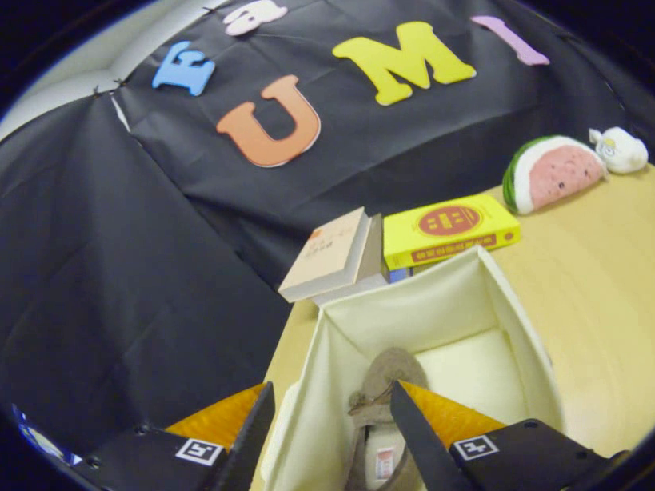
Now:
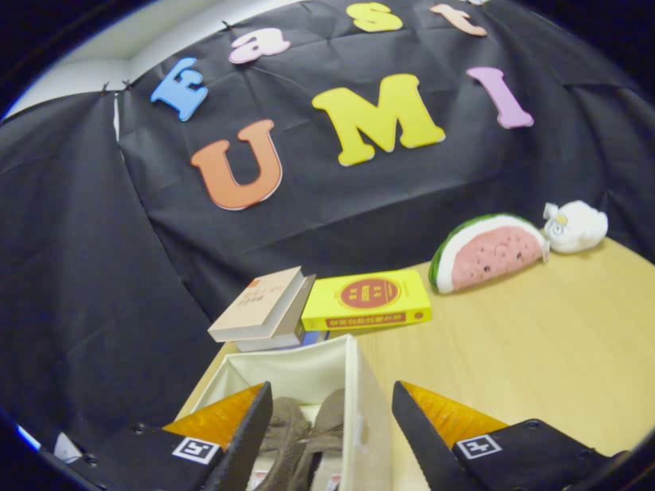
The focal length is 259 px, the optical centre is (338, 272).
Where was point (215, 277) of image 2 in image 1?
[267, 240]
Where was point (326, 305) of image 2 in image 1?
[407, 239]
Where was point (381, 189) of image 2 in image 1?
[428, 123]
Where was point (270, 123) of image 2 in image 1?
[294, 77]
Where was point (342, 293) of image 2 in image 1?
[420, 224]
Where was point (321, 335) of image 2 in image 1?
[407, 272]
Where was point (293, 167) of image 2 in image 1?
[330, 114]
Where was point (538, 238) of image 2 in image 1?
[596, 158]
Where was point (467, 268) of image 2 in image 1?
[543, 185]
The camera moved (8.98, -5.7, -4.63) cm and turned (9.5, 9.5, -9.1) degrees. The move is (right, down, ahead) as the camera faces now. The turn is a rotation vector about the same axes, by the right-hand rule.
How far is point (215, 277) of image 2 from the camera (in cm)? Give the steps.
In image 1: (267, 240)
Lens distortion: too large to triangulate
Depth by eye: about 94.5 cm
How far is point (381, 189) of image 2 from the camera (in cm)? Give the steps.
In image 1: (428, 123)
Lens distortion: too large to triangulate
Depth by eye: about 76.6 cm
